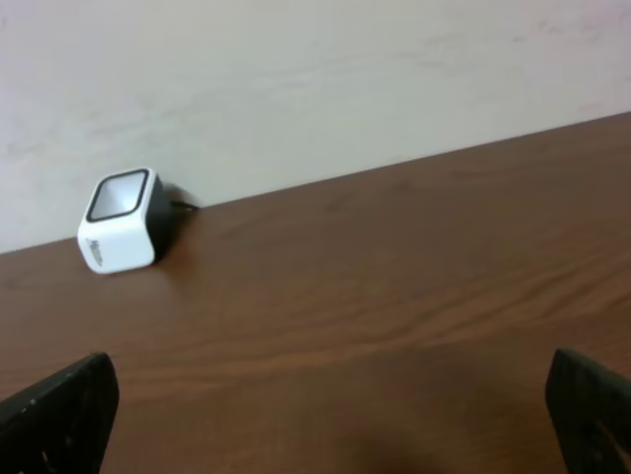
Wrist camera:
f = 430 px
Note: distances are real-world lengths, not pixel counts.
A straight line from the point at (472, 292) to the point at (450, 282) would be 2.4 centimetres long.
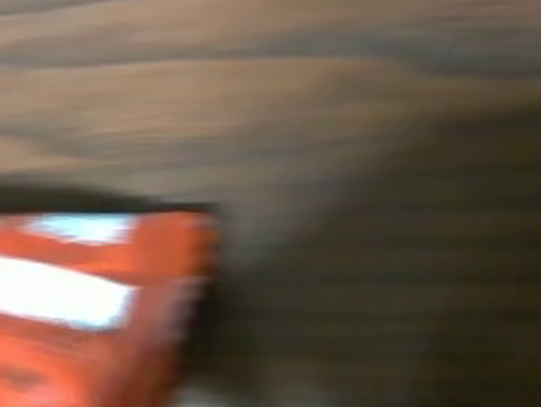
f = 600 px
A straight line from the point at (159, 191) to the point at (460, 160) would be 5.8 centimetres long.
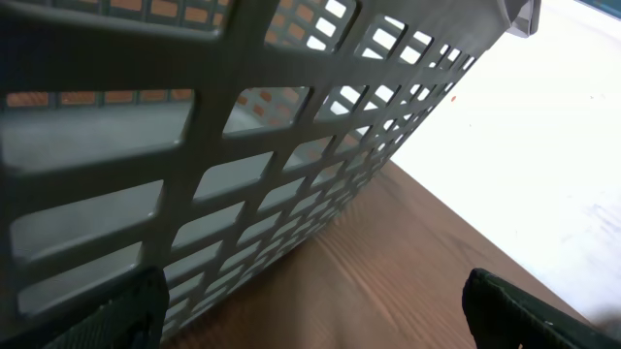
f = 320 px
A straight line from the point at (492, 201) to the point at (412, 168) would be 15.8 centimetres long.
